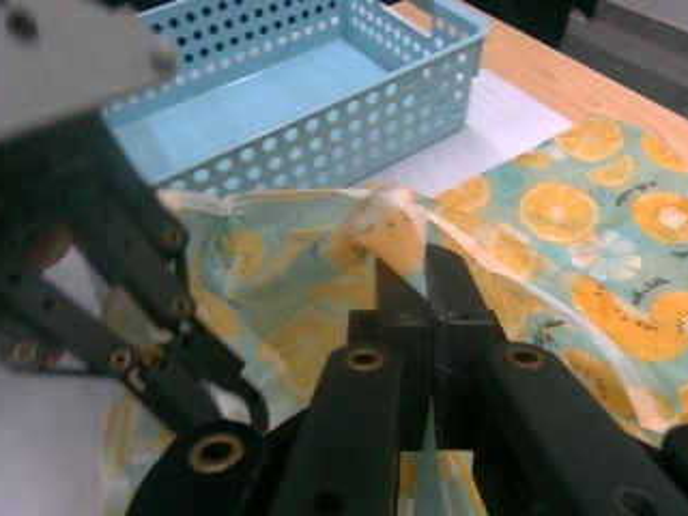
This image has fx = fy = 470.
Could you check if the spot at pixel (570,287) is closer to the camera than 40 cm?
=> yes
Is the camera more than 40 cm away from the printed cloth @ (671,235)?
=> no
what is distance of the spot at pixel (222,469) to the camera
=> 5.3 cm
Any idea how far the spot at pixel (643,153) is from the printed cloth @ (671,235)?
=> 7.5 cm
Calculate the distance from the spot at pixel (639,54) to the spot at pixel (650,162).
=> 150.9 cm
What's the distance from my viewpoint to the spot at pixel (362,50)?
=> 46.7 cm
